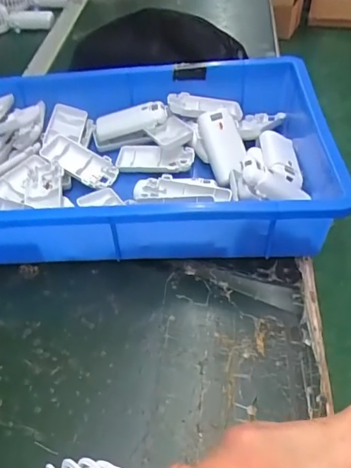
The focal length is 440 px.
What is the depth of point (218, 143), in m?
0.50
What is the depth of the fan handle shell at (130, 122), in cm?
57.1
